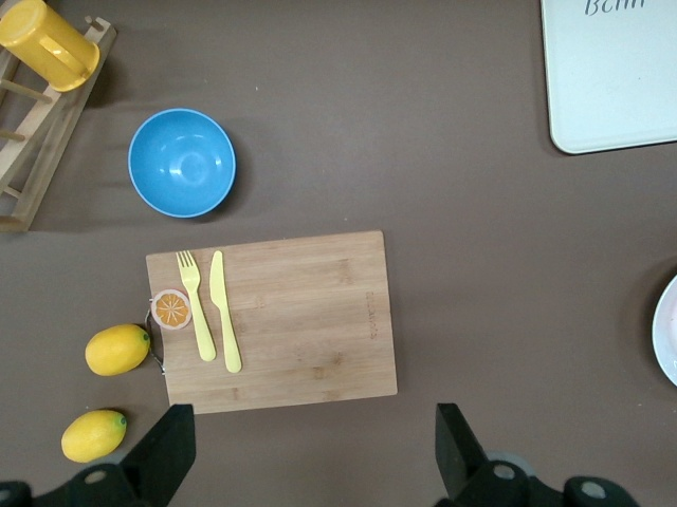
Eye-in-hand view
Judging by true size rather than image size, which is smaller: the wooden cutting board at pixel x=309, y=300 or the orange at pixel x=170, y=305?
The orange.

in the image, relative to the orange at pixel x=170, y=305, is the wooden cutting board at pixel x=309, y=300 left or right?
Right.

